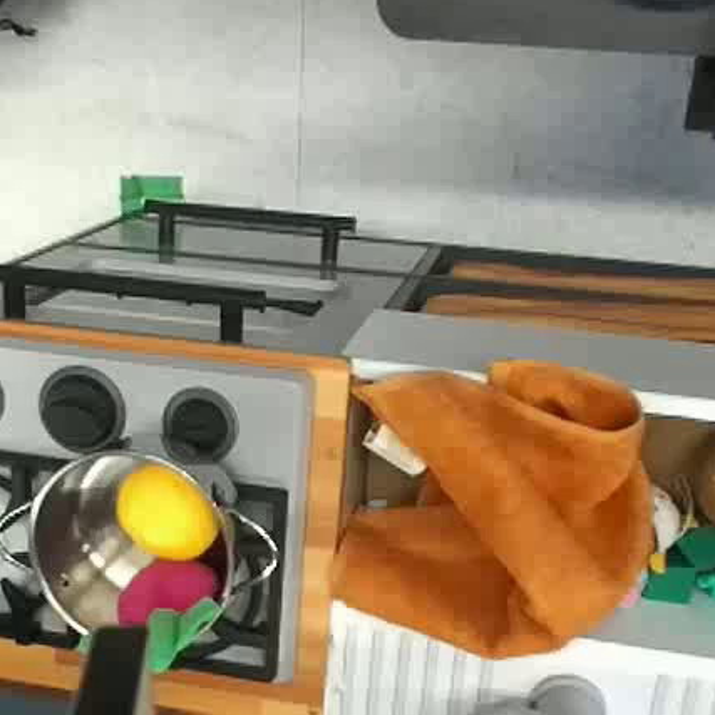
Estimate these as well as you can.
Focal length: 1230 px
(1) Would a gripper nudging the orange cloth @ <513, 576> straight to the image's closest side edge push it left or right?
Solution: right
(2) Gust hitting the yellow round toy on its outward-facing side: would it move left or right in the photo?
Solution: right
